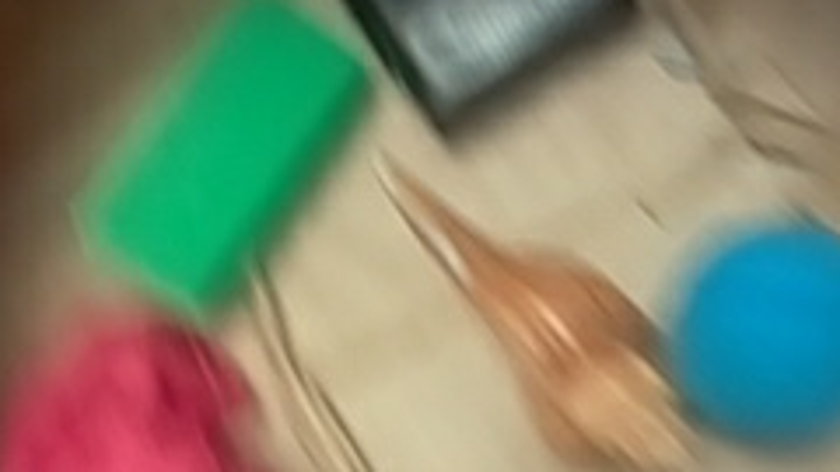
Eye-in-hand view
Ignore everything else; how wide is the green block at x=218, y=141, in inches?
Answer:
1.4 inches
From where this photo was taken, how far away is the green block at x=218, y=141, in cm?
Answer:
23.2 centimetres
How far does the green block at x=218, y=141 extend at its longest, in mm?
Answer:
64 millimetres
